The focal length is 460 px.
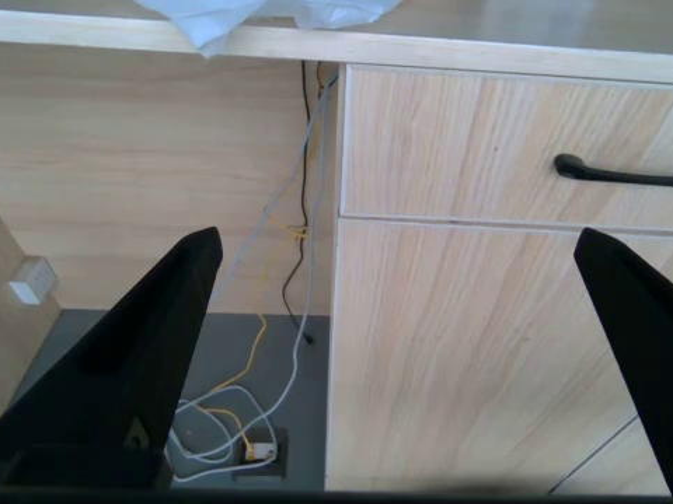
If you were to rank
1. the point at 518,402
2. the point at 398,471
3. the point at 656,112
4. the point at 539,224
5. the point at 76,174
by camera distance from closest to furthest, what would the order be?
1. the point at 656,112
2. the point at 539,224
3. the point at 518,402
4. the point at 398,471
5. the point at 76,174

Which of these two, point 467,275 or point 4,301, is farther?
point 4,301

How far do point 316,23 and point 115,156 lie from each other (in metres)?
0.825

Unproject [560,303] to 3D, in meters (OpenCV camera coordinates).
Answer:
(0.223, 0.052, 0.453)

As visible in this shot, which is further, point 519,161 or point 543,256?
point 543,256

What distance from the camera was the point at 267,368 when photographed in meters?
1.197

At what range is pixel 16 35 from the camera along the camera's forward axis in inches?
11.42

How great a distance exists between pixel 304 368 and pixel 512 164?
0.955 metres

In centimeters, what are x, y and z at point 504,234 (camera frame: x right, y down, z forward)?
(14.1, -1.4, 38.8)

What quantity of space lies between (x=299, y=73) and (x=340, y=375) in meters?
0.526

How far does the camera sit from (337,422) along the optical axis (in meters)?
0.664

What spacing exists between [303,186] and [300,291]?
33.8 centimetres

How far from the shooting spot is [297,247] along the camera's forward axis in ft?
3.675

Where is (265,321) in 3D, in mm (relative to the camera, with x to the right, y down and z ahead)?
(-186, 190, 1286)

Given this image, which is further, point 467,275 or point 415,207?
point 467,275

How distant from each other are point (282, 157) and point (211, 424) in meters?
0.642

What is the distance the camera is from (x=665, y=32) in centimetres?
29.1

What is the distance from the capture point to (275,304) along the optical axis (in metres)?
1.274

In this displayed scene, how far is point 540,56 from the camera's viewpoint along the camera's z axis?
280mm

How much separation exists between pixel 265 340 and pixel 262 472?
0.322m

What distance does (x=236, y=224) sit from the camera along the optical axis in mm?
1083

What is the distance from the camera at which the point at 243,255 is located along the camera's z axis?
115.4cm

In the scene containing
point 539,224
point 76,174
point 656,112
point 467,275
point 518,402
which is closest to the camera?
point 656,112
